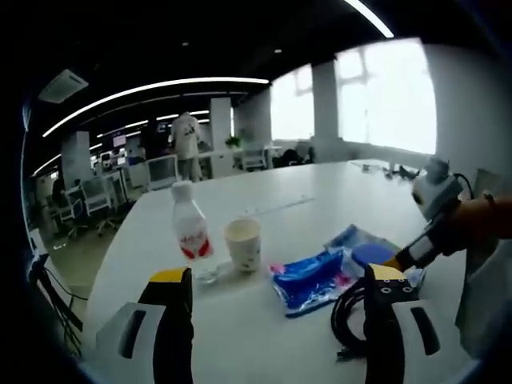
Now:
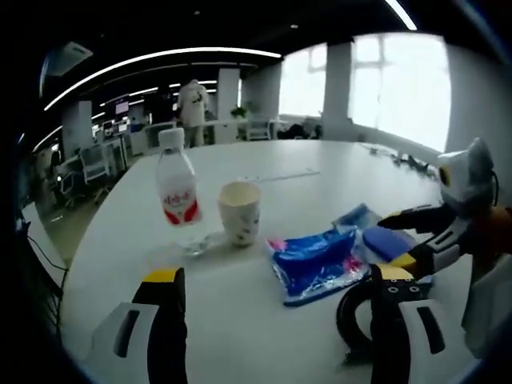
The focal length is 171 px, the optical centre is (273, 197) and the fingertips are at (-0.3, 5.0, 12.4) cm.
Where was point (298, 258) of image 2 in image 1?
[295, 278]
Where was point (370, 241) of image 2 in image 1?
[359, 257]
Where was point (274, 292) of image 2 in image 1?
[276, 308]
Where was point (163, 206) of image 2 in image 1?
[180, 244]
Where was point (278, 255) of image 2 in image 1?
[278, 277]
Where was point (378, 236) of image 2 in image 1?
[366, 252]
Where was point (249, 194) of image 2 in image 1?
[250, 230]
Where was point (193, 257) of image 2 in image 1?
[206, 284]
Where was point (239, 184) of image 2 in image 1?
[241, 221]
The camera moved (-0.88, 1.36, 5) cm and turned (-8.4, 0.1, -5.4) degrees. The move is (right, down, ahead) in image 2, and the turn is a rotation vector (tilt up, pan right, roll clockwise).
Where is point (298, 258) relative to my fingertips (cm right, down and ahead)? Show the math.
In image 1: (295, 278)
Lens distortion: small
Corrected for the turn = (295, 278) rotated by (8.4, -0.1, 5.4) degrees = (287, 251)
Disparity in x = 287 - 298 = -11 px
Pixels from centre = 287 - 273 = 14 px
Depth = (focal length × move right - pixels from centre × move ahead) / disparity = (171 × (-0.88) - 14 × 5) / (-11) = (-150.48 - 70) / (-11) = -220.48 / (-11) = 20.0 cm
Right of the camera ≈ 3.2 cm
Down from the camera ≈ 7.6 cm
From the fingertips = (right, down, depth) - fingertips = (3.2, 7.6, 20.0) - (-0.3, 5.0, 12.4) = (3.5, 2.6, 7.6) cm
Would the fingertips close on that exact spot? no
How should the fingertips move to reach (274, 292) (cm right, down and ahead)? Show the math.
In image 1: (276, 308)
Lens distortion: too large to triangulate
Depth by eye ≈ 18.4 cm
Right of the camera ≈ 0.2 cm
Down from the camera ≈ 11.5 cm
From the fingertips = (right, down, depth) - fingertips = (0.2, 11.5, 18.4) - (-0.3, 5.0, 12.4) = (0.5, 6.5, 6.0) cm
Would the fingertips close on that exact spot? no
